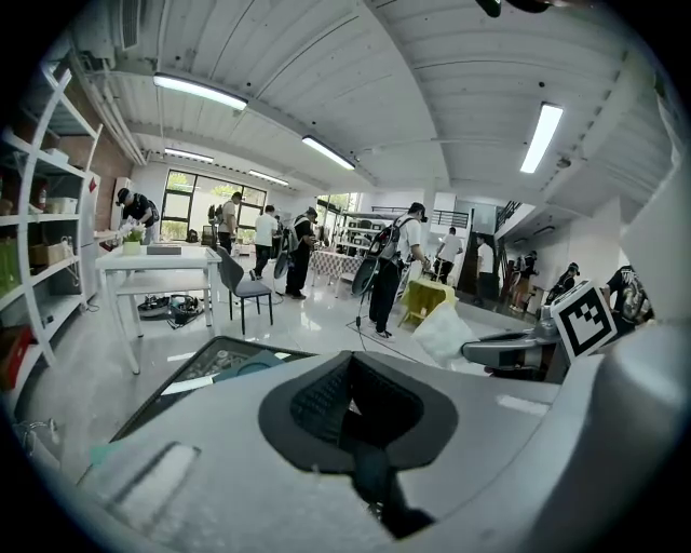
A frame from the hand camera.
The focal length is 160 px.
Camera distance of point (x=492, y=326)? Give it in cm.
In camera coordinates, point (x=492, y=326) has a depth of 253 centimeters.
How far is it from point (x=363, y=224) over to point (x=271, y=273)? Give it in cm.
The distance separating point (x=363, y=224) and point (x=271, y=273) is roughly 251 centimeters.
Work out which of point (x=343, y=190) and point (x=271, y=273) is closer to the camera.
In the depth comparison of point (x=343, y=190) and point (x=271, y=273), the closer one is point (x=271, y=273).
